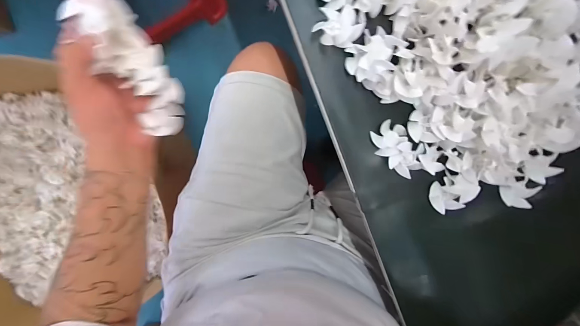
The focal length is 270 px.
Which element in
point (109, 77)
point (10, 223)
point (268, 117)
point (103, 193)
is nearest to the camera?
point (109, 77)

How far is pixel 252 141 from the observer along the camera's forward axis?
1.386ft

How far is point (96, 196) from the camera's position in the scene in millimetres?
281

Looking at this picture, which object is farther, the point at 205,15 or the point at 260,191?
the point at 205,15

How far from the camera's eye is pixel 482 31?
0.864 ft

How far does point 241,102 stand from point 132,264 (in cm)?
26.4

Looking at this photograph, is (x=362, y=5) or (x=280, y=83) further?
(x=280, y=83)

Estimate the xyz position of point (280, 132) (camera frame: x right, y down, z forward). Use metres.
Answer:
(-0.015, -0.050, 0.432)

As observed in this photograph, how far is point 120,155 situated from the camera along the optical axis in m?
0.279

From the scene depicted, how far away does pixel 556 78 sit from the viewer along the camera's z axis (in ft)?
0.849

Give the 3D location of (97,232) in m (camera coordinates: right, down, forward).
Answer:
(-0.207, 0.075, 0.289)

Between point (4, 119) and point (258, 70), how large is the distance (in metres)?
0.832

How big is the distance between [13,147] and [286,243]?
0.946 metres

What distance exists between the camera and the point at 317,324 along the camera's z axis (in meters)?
0.283

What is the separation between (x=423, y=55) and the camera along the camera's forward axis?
0.291 meters

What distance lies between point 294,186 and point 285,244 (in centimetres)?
11.2

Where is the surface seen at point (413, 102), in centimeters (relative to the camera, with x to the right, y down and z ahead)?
(13.7, -6.8, 30.0)

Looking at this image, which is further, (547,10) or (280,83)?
(280,83)

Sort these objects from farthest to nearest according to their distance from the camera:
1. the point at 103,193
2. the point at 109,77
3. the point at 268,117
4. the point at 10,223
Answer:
the point at 10,223 > the point at 268,117 > the point at 103,193 > the point at 109,77

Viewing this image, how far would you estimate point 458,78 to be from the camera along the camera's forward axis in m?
0.275

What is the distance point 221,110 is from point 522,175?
1.370ft

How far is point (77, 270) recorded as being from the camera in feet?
0.951

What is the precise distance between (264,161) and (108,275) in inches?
9.54
